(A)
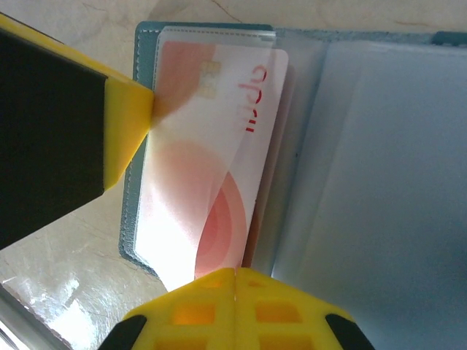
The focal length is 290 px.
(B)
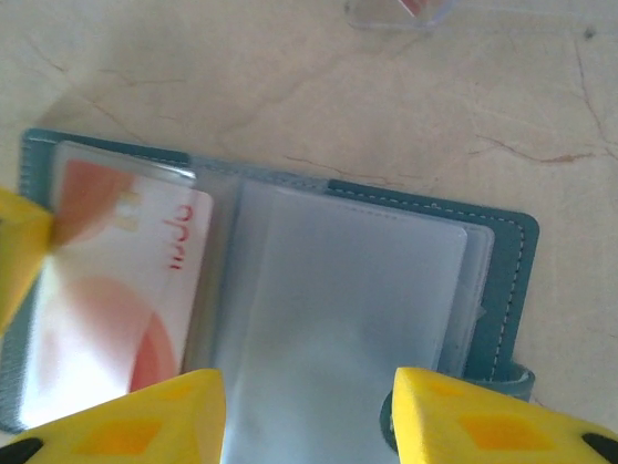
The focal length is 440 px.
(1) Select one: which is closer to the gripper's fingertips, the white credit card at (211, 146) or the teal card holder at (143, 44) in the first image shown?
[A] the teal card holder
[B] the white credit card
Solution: B
